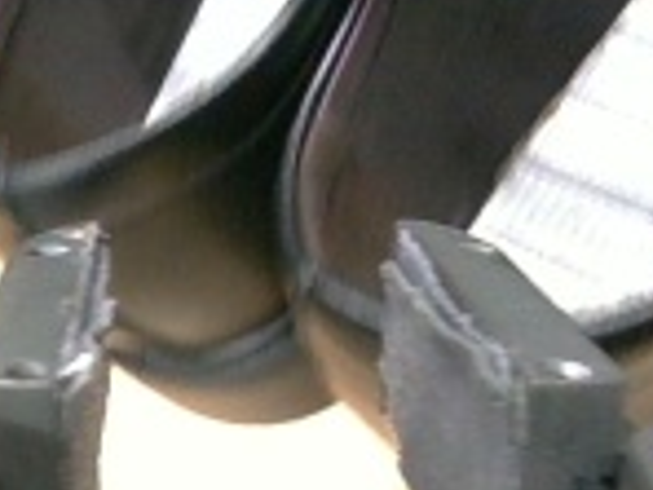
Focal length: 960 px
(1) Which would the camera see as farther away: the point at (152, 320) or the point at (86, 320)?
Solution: point at (152, 320)
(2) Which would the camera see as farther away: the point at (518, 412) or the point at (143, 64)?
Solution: point at (143, 64)
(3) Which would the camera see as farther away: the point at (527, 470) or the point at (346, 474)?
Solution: point at (346, 474)
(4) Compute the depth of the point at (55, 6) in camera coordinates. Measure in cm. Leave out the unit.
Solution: 21.1
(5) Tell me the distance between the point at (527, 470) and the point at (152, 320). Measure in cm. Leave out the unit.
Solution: 12.4
